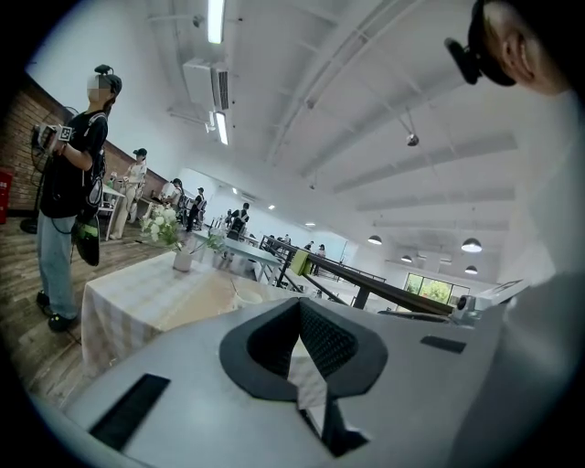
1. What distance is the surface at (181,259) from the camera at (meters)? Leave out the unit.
0.538
